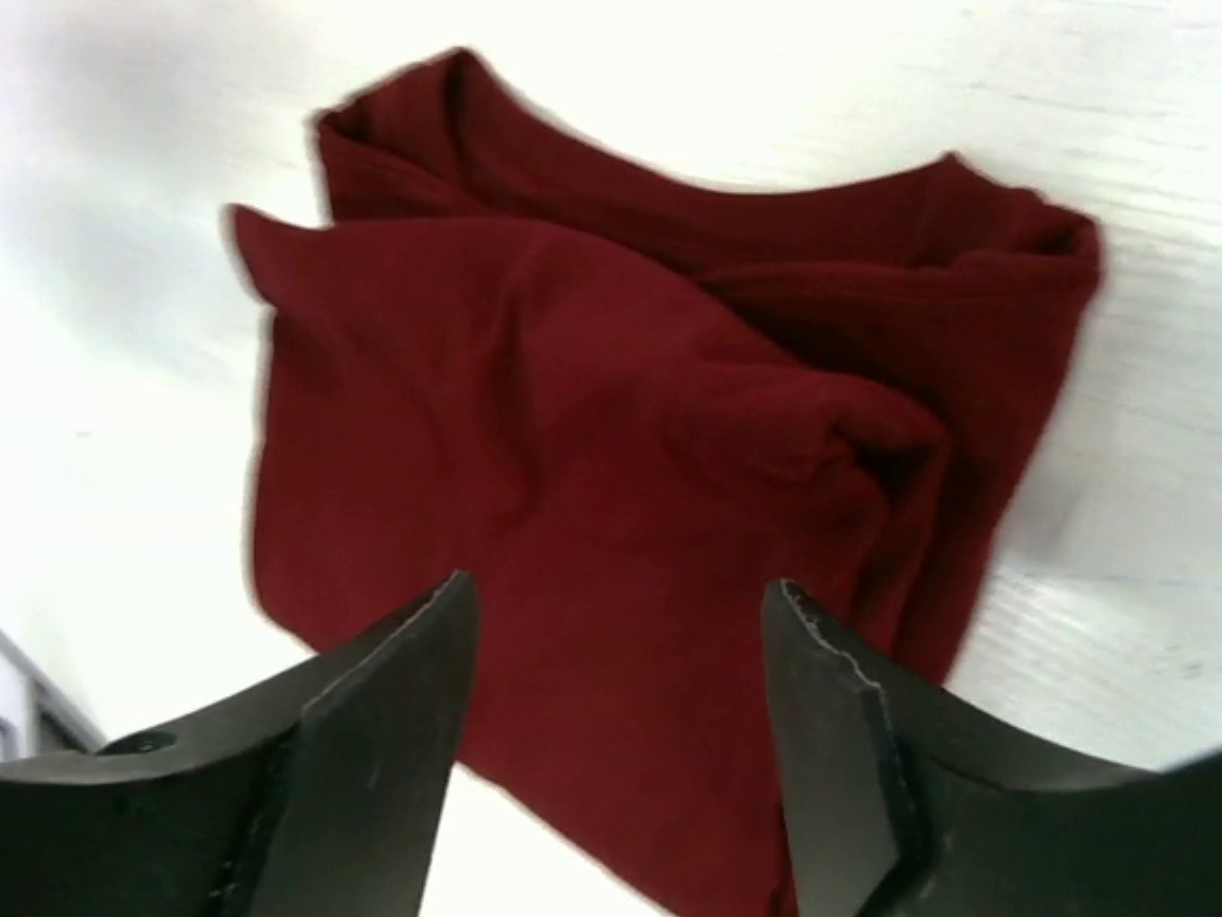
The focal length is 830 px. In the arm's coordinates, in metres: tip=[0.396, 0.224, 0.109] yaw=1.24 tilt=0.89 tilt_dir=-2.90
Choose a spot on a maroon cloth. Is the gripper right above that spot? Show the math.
Maroon cloth: pixel (602, 386)
Where the gripper would land: (770, 538)
Error right in the image ≈ -0.042 m
Error up in the image ≈ 0.035 m
Image right, in the arm's axes = (cos(yaw), sin(yaw)) = (cos(1.24), sin(1.24)) = (0.325, 0.946)
Image up, in the arm's axes = (-sin(yaw), cos(yaw)) = (-0.946, 0.325)
Move = error right * image right + error up * image up = -0.042 * (0.325, 0.946) + 0.035 * (-0.946, 0.325) = (-0.047, -0.028) m
New position = tip + move = (0.396, 0.224) + (-0.047, -0.028) = (0.349, 0.196) m
Length of the move = sqrt((-0.047)^2 + (-0.028)^2) = 0.055 m
Lined up (within 0.02 m)? 0.055 >= 0.02, so no
